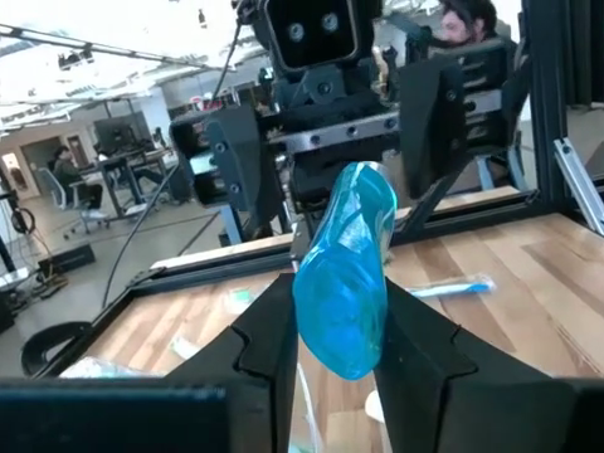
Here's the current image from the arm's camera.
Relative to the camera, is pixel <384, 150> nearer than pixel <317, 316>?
No
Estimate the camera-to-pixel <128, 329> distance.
I'd estimate 23.9 inches.
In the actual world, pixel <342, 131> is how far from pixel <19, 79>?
Looks like 208.9 inches.
